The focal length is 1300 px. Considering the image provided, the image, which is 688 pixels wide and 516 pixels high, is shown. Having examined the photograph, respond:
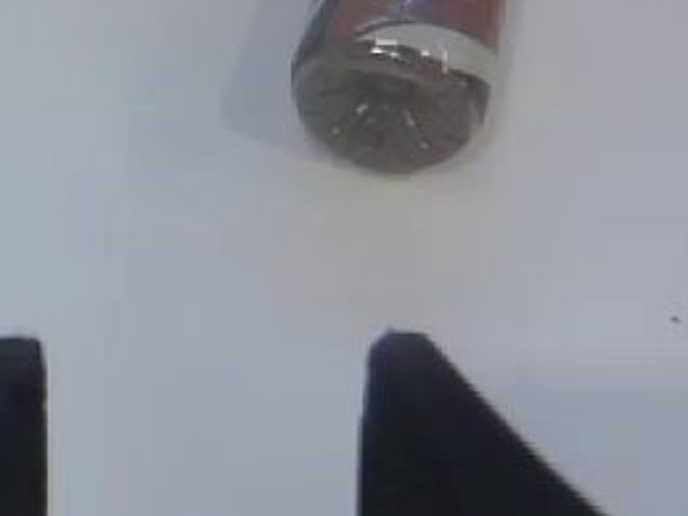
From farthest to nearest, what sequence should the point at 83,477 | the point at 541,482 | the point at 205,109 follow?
the point at 205,109, the point at 83,477, the point at 541,482

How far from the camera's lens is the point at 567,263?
39.9 centimetres

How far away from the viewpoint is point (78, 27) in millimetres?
421

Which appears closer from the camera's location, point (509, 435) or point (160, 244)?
point (509, 435)

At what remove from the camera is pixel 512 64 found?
43.6 cm

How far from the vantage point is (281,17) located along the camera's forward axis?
0.434m

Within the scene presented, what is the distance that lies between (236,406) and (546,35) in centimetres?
17.1

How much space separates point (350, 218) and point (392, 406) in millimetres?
290

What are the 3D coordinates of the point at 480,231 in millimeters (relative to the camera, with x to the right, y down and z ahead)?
(40, -8, 401)

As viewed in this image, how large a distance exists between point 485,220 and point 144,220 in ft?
0.338

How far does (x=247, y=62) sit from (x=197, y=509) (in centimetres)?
14.9

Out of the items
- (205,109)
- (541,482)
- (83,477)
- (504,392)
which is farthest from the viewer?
(205,109)

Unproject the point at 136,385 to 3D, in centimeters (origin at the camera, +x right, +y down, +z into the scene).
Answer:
(-5.7, 3.5, 36.1)

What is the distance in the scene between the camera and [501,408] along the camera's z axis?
373mm

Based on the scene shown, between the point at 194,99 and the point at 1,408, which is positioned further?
the point at 194,99

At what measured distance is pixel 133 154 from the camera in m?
0.399

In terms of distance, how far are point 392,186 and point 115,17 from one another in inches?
4.33

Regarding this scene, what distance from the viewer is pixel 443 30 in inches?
14.43

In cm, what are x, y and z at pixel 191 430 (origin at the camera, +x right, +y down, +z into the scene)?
(-4.1, 4.6, 35.7)

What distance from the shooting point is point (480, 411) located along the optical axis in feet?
0.351

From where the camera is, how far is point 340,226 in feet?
1.297

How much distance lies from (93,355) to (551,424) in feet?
0.413

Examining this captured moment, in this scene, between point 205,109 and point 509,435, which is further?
point 205,109
